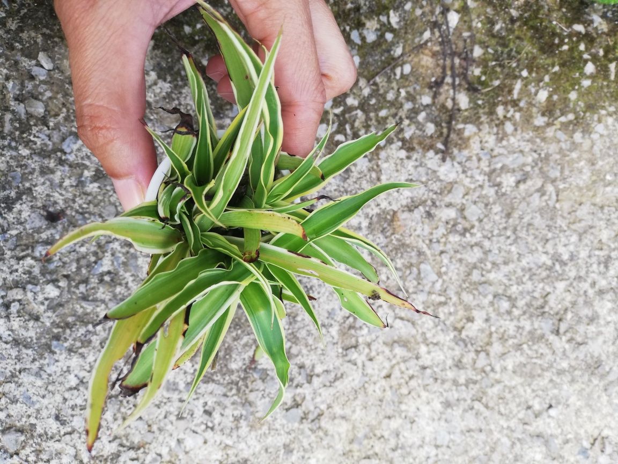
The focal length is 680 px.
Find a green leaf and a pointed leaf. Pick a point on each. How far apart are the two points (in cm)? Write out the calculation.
Green leaf: at (325, 274), depth ≈ 21.0 cm
Pointed leaf: at (104, 369), depth ≈ 19.1 cm
Offset across the image ≈ 6.8 cm
Depth offset = 21.0 - 19.1 = 1.9 cm
Total distance = √(offset across the image² + depth offset²) = √(6.8² + 1.9²) = 7.1 cm
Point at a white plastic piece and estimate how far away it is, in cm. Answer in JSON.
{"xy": [157, 179], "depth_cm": 22.2}
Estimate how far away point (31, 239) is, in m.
0.271
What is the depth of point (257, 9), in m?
0.231
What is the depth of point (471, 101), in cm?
31.5
